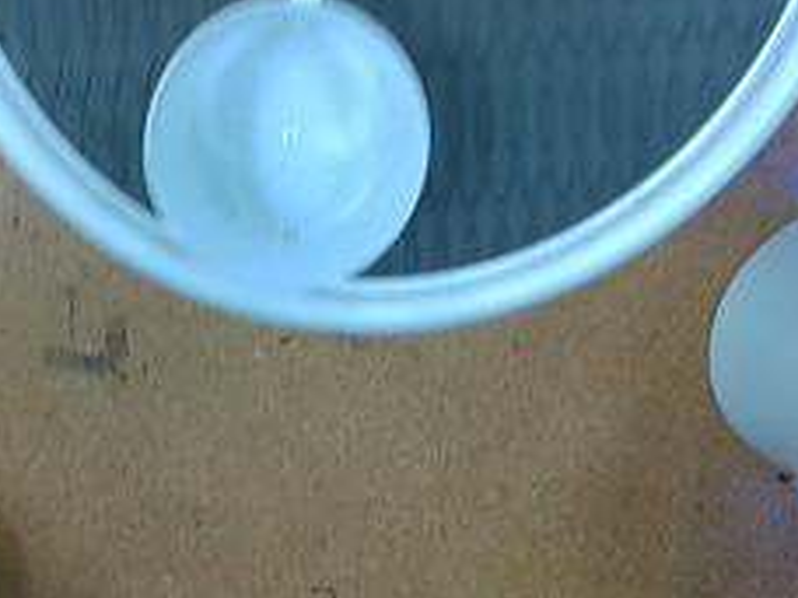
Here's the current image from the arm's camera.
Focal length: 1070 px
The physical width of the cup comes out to 73 mm.
